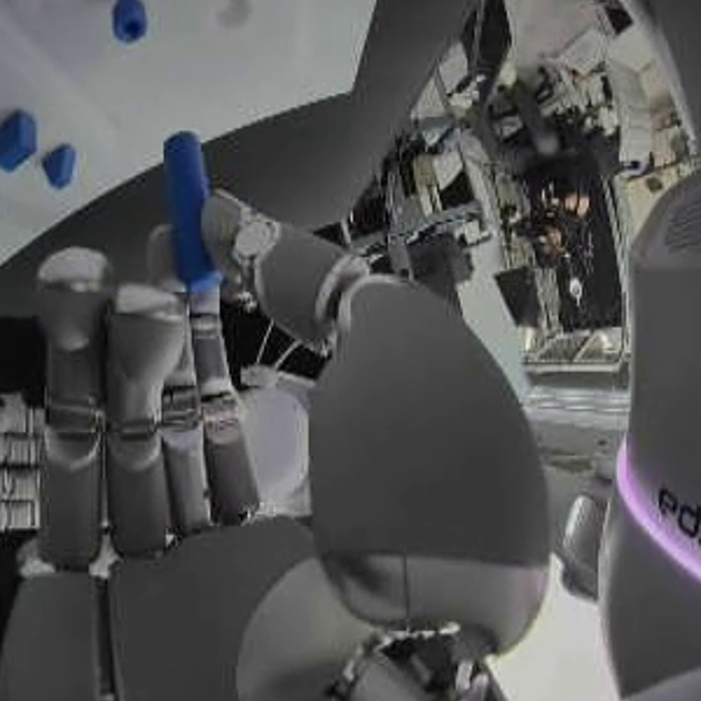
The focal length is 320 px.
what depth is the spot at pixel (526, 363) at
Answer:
The depth is 3348 millimetres.
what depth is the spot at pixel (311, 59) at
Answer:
The depth is 166 millimetres.
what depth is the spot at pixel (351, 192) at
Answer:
The depth is 495 millimetres.
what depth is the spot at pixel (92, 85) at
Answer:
The depth is 94 millimetres.
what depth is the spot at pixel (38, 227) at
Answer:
The depth is 164 millimetres.
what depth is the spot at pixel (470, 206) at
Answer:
The depth is 1274 millimetres.
